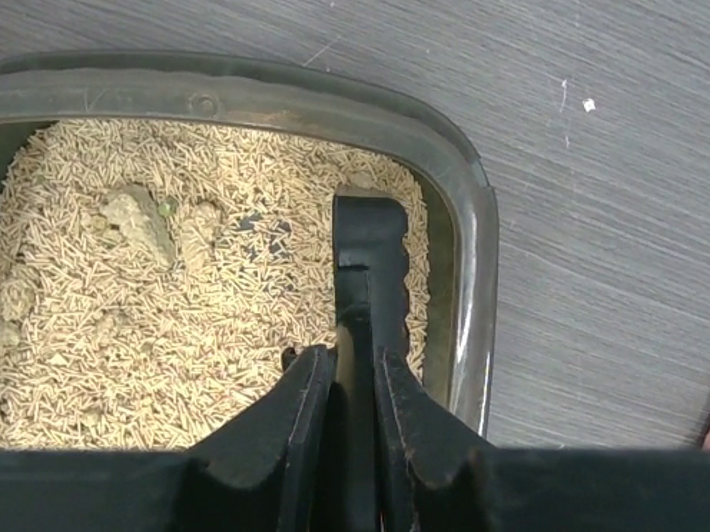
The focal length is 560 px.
[INFO] distance camera to point [414, 318]: 31.7 cm
[INFO] point [266, 528]/point [295, 233] closer to camera: Point [266, 528]
[INFO] depth of point [556, 309]: 33.8 cm
[INFO] farther from lens, point [682, 15] or point [355, 429]: Point [682, 15]
[INFO] point [455, 250] depth estimate: 22.8 cm
